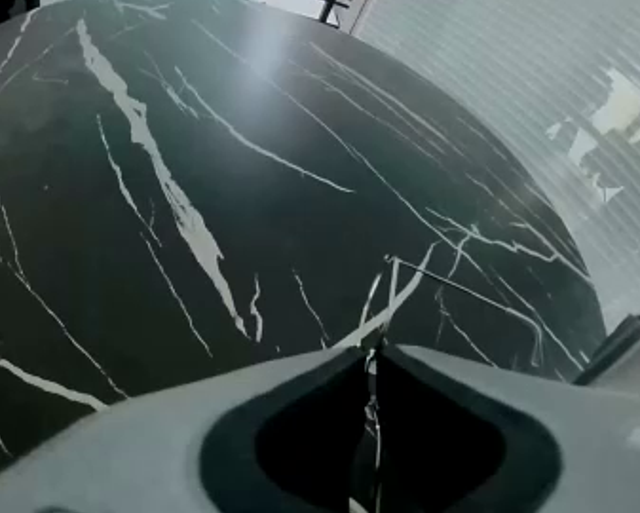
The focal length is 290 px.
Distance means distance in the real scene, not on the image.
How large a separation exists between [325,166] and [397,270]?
0.101 metres

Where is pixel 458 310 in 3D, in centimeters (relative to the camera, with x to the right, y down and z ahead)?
(9.6, 4.1, 18.8)

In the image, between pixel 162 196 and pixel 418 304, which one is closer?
pixel 162 196

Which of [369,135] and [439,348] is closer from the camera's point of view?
[439,348]

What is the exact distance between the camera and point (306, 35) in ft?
1.317

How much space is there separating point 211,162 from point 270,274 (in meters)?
0.089

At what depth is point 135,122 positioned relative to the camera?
0.578ft

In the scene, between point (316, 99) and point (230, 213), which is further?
point (316, 99)

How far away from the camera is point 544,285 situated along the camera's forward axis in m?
0.244

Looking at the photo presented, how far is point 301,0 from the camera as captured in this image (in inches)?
61.88

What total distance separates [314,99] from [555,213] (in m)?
0.412

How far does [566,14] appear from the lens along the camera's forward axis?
0.301m

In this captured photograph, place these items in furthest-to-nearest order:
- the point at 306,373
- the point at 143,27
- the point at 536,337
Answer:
the point at 143,27
the point at 536,337
the point at 306,373

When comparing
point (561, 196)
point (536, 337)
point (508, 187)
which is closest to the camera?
point (536, 337)

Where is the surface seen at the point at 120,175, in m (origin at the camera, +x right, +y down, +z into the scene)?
(-0.119, -0.043, 0.153)

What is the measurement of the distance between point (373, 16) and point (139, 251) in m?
0.872

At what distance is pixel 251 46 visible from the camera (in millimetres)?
302

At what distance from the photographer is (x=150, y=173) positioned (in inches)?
6.34

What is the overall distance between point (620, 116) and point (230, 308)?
2.166 ft

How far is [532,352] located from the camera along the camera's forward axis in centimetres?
18.8

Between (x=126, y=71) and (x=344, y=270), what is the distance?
0.250 meters

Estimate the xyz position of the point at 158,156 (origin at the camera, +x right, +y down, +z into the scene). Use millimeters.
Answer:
(-105, -60, 169)

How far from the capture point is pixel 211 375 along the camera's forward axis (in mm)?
121
